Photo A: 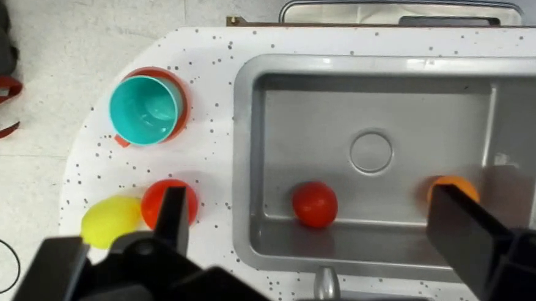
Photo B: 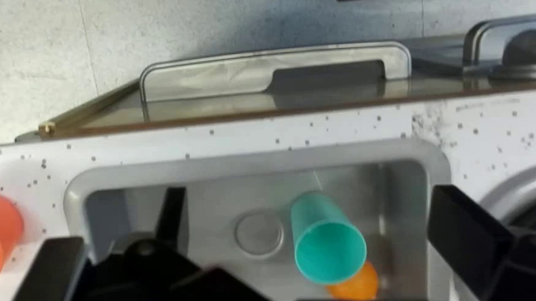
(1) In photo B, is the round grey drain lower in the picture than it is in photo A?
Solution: Yes.
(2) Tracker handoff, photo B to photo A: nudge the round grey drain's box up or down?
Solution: Up.
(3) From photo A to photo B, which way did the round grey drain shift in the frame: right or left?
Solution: Left.
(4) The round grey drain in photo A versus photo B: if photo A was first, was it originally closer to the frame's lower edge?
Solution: No.
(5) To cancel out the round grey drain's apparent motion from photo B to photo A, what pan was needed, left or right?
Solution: Right.
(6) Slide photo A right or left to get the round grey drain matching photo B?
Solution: Left.
